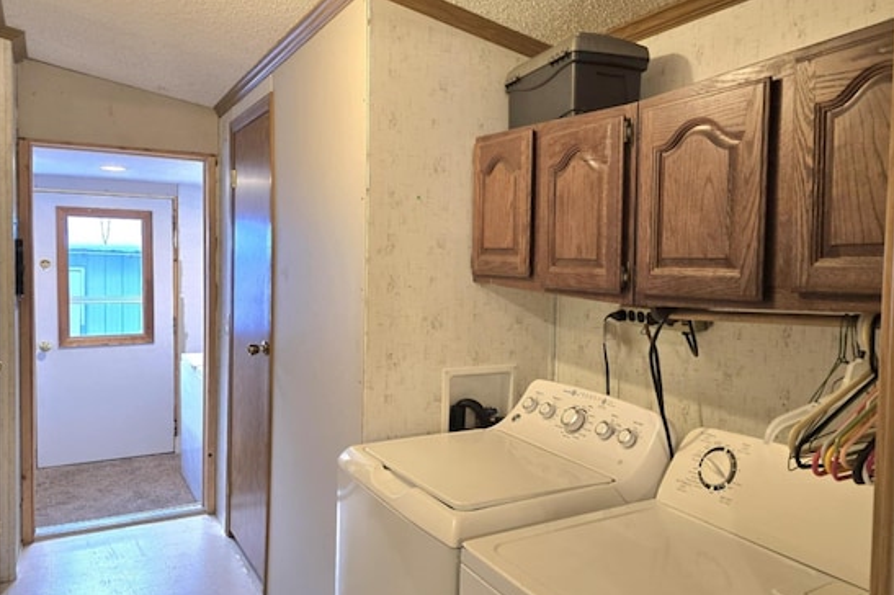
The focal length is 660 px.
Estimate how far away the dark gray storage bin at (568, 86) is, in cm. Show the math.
Edges: (504, 88), (650, 57)
Actual size ≈ 39.6 cm
Size in the image = √((650 - 504)² + (88 - 57)²) = 149 px
Distance = focal length · actual size / size in the image = 660 · 39.6 / 149 = 175.4 cm
